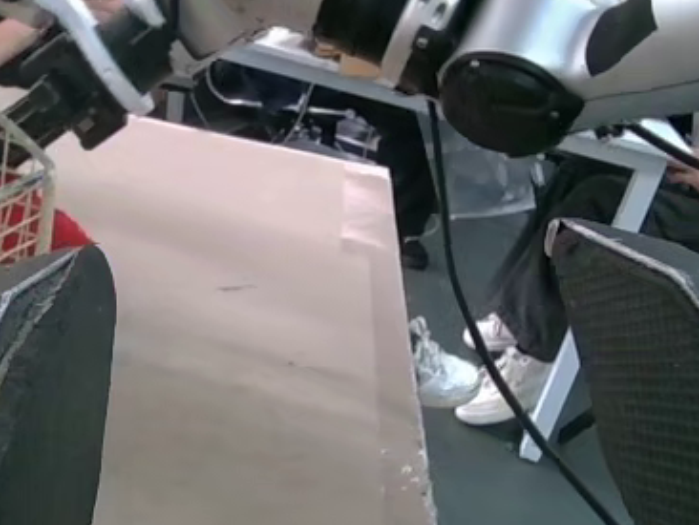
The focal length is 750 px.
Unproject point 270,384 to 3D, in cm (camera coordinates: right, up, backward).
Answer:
(-4.2, -6.4, -40.0)

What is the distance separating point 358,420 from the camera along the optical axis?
0.392 meters

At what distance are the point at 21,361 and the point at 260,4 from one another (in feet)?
1.116

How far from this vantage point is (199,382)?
38.7cm

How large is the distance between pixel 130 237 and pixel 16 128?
0.712 ft

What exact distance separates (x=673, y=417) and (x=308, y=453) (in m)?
0.294

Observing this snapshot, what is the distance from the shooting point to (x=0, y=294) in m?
0.072

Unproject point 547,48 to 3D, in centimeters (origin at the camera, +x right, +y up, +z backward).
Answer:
(8.9, 9.8, -34.9)

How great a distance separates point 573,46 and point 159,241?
11.93 inches

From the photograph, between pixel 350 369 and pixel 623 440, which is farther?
pixel 350 369

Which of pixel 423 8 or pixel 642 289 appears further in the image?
pixel 423 8

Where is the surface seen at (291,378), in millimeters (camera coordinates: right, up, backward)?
(-32, -62, -411)

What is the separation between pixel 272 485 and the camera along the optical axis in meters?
0.333

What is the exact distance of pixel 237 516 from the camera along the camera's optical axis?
0.312m

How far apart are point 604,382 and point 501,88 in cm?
27.9

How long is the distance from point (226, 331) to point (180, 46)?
16.3cm

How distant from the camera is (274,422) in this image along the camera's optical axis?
37.4 centimetres

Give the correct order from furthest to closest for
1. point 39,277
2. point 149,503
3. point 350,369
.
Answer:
point 350,369 > point 149,503 > point 39,277

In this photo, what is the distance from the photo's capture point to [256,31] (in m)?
0.391

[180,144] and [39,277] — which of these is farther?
[180,144]

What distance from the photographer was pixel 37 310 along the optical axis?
2.84 inches

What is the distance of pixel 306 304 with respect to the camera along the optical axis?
0.487m

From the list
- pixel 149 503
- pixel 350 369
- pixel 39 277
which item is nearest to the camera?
pixel 39 277
